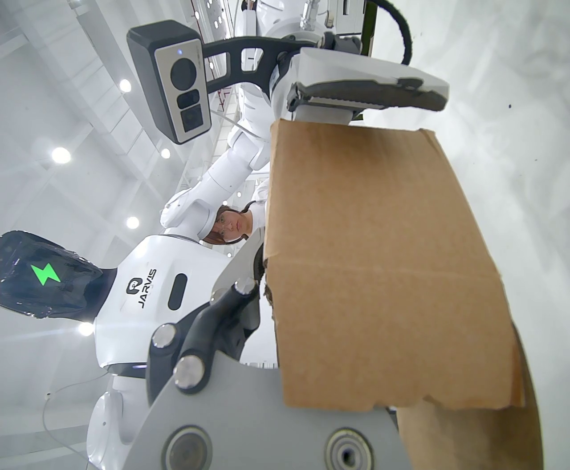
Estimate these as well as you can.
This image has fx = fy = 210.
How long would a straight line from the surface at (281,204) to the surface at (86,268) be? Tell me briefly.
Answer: roughly 59.4 cm
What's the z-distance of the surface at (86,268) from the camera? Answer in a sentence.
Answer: It's roughly 44.9 cm from the lens.
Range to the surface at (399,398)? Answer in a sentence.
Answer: It's about 4.8 cm away.
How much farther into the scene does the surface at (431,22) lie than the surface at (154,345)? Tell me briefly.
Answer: About 18.3 cm.
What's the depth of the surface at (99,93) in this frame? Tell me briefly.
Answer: Approximately 340.9 cm.
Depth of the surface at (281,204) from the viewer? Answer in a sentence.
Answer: That's 7.2 cm.
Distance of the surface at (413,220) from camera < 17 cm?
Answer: yes
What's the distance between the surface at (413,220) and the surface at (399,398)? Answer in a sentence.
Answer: The distance is about 5.0 cm.
